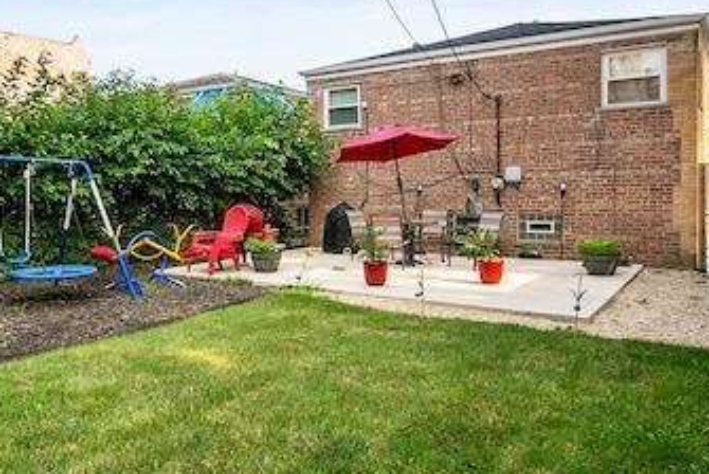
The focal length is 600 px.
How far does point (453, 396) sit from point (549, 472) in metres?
0.99

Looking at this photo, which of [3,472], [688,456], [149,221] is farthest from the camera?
[149,221]

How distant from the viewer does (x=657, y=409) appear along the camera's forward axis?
4030 mm

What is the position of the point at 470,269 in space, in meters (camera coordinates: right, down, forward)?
(1.71, 0.43, 9.85)

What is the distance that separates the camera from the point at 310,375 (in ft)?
14.5

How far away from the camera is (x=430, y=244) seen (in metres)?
12.6

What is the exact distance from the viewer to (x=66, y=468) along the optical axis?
9.43 ft

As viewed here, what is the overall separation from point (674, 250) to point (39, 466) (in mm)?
10477

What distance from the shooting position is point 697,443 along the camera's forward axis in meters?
3.58

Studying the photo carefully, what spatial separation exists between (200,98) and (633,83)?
10.5 meters

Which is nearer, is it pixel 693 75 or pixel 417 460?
pixel 417 460

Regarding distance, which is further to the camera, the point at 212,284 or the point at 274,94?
the point at 274,94

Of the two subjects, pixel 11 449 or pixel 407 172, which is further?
pixel 407 172

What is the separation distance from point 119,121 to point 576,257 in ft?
27.3

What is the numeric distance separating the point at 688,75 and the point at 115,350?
9952 mm

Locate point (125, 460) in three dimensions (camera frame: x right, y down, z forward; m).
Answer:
(-1.14, 1.08, 2.99)

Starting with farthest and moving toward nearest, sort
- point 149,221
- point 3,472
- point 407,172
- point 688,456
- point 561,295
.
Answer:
point 407,172
point 149,221
point 561,295
point 688,456
point 3,472

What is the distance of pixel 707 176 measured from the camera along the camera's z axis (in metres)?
10.6

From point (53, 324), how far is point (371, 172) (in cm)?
863

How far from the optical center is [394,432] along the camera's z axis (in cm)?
348

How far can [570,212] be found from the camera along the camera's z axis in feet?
38.3

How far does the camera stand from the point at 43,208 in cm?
792

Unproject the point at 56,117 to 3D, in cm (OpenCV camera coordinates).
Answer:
(-425, -169, 782)
